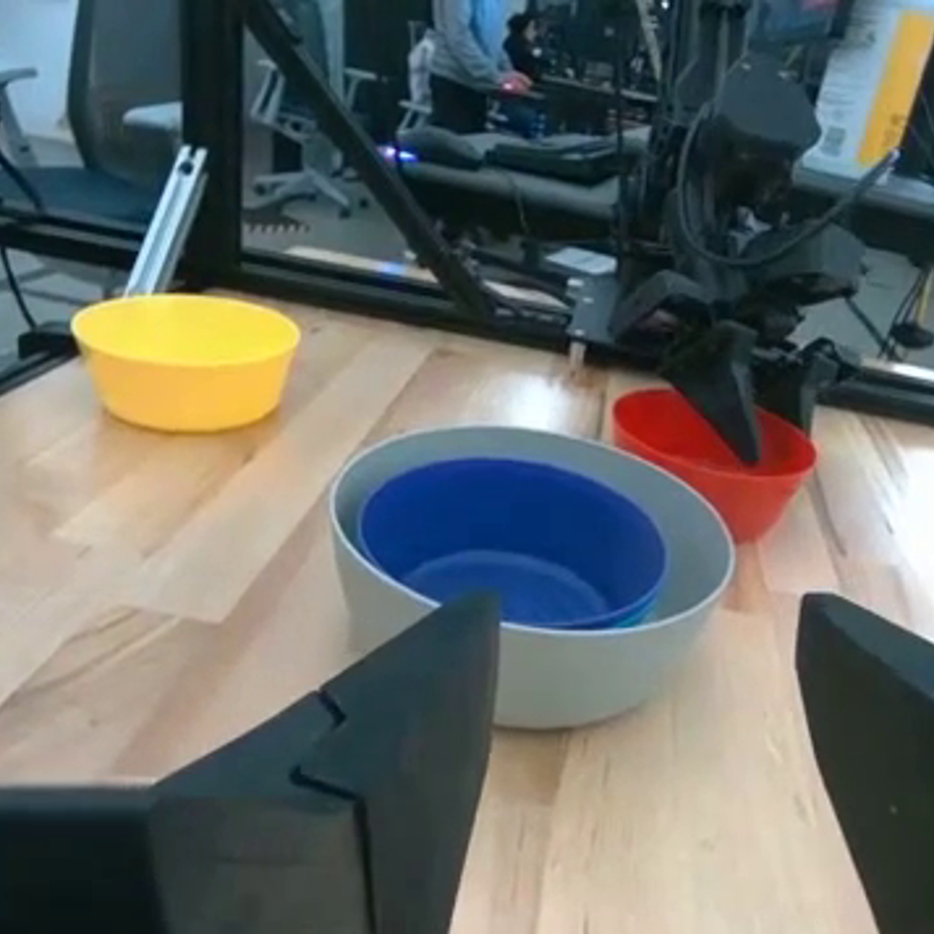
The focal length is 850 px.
Sliding the grey bowl at [579, 676] over to the yellow bowl at [207, 367] would move it in the image in this vertical direction: up.
In image terms, the vertical direction the grey bowl at [579, 676] must move to reach the dark blue round plastic bowl at [480, 524] is up.
For the dark blue round plastic bowl at [480, 524] to get to the red bowl at [754, 493], it must be dragged across the image to the right.
To be in the horizontal centre of the wrist-camera image, the yellow bowl at [207, 367] would need to be nudged to the right.
